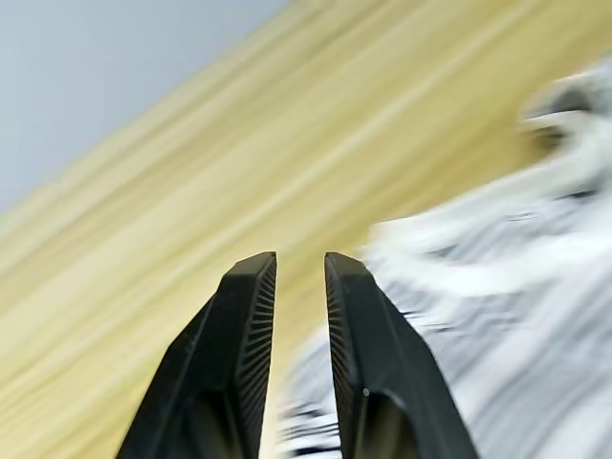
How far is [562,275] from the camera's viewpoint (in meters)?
0.15

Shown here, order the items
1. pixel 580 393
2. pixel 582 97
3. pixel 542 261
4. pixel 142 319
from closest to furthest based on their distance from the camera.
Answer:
pixel 580 393 < pixel 542 261 < pixel 582 97 < pixel 142 319

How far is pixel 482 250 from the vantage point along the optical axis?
174 millimetres

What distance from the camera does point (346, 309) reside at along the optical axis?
6.5 centimetres

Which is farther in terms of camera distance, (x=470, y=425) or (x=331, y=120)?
(x=331, y=120)

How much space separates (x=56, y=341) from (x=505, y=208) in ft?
1.37

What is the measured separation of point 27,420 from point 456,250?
0.38 meters

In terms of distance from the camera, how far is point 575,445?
4.40 inches

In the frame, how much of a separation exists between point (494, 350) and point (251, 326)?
0.14 metres

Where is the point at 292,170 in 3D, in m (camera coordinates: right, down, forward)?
(-0.018, -0.081, 0.310)

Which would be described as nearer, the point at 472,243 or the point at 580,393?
the point at 580,393

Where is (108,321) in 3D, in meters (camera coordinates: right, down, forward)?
(-0.195, 0.074, 0.282)

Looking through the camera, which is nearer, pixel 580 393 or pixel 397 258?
pixel 580 393

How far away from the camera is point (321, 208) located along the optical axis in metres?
0.26

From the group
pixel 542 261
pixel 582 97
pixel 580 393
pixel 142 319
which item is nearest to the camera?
pixel 580 393

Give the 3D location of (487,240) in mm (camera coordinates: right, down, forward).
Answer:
(108, -3, 175)

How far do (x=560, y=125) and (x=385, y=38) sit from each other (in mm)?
299

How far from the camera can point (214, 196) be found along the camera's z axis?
0.34 metres

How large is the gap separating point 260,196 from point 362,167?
111mm

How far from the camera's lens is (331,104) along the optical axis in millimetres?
360

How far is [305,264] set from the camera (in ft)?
0.74

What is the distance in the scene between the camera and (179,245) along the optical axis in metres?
0.31

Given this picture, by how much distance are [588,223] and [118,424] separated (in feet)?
1.08
